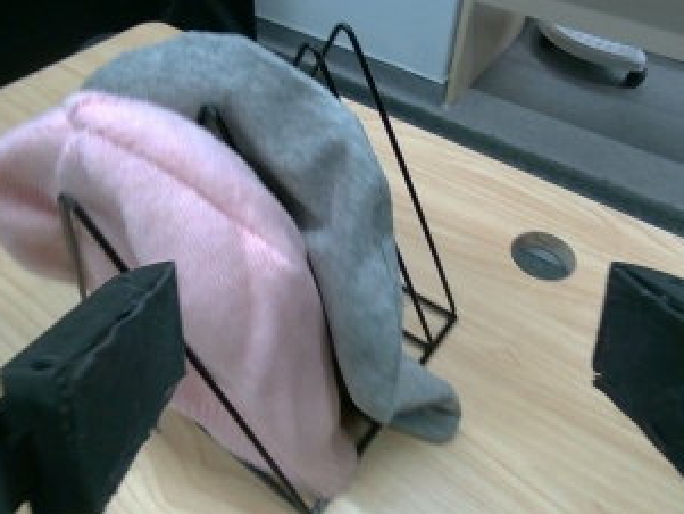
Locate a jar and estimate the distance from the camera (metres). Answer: Jar not visible.
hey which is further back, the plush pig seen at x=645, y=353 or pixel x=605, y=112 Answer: Not in frame.
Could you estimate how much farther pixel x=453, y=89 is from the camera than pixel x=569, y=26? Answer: 0.285 m.
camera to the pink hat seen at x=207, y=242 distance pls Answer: 0.165 m.
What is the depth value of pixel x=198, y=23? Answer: 1.464 m.
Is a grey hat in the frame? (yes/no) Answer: Yes.
